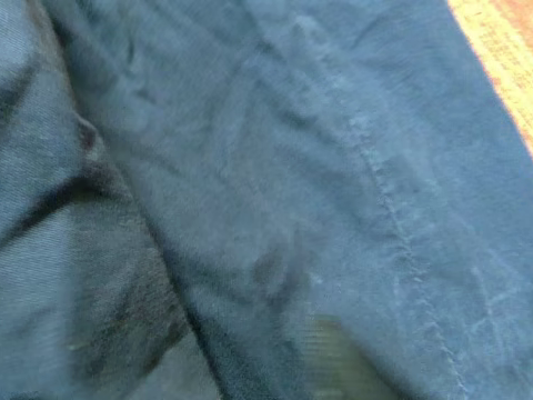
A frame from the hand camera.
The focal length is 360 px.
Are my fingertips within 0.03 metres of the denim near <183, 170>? No
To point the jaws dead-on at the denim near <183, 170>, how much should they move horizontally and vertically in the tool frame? Left by 0.015 metres, up by 0.031 metres
